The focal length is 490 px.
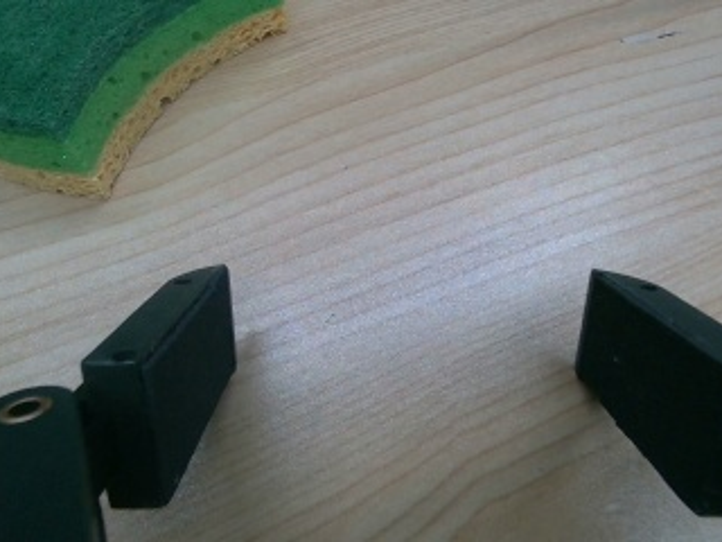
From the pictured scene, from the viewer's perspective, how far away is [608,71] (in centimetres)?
15.1

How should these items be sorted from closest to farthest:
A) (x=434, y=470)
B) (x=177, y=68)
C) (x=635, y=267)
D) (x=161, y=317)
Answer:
(x=161, y=317), (x=434, y=470), (x=635, y=267), (x=177, y=68)

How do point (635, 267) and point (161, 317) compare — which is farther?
point (635, 267)

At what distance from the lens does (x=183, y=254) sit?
0.386 feet

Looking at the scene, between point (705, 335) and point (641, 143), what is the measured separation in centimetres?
8.8

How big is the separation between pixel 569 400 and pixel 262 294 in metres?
0.070

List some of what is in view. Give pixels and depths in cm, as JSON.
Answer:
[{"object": "sponge", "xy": [62, 77], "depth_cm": 10.9}]

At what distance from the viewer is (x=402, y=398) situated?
102 mm

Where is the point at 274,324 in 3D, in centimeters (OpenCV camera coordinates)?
(-1.9, 1.2, 10.9)

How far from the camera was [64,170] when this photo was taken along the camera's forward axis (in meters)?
0.115

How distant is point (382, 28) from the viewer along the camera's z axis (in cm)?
16.0

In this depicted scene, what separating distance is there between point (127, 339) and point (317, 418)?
0.046m

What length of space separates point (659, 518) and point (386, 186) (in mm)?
92

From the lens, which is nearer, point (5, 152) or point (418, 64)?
point (5, 152)

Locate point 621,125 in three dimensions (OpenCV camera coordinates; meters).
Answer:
(0.075, -0.042, 0.140)

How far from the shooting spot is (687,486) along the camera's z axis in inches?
2.69

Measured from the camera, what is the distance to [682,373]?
0.224 ft

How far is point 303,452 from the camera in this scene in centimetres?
9.6
